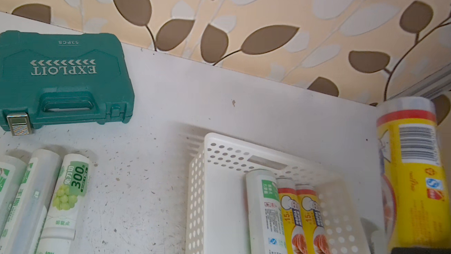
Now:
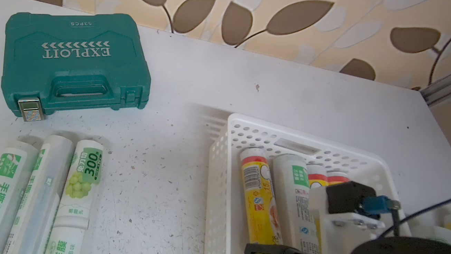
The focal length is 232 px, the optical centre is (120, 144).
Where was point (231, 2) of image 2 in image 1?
[209, 25]
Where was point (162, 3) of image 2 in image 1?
[145, 24]
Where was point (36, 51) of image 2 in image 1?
[25, 68]
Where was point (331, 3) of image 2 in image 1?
[296, 28]
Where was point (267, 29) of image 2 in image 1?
[241, 50]
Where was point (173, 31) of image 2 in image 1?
[156, 49]
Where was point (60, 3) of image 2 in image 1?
[48, 21]
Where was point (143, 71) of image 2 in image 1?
[127, 88]
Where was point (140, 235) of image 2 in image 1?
[124, 244]
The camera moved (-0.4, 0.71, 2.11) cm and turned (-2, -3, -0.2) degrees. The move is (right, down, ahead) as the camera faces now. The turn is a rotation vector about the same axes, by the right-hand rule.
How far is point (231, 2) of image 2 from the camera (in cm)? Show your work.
In image 1: (209, 25)
Lens distortion: small, but non-square pixels can throw off triangulation
Depth ≈ 49.9 cm
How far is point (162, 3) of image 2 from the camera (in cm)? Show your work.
In image 1: (145, 24)
Lens distortion: small, but non-square pixels can throw off triangulation
Depth ≈ 52.2 cm
